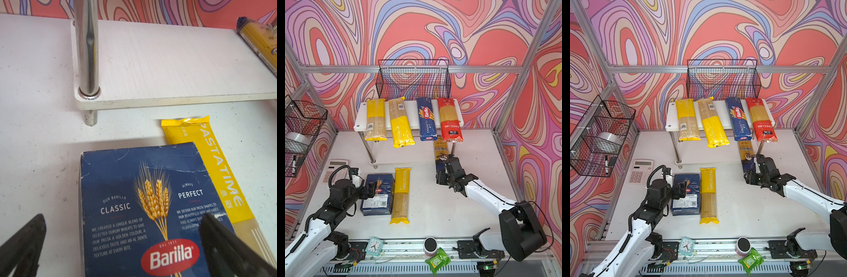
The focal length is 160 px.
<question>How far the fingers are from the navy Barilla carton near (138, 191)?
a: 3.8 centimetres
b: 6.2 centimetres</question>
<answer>b</answer>
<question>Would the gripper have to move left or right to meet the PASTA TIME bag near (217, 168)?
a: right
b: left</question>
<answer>a</answer>
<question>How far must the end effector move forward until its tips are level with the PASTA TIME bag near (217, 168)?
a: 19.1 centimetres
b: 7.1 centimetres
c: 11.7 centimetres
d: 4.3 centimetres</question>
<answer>c</answer>
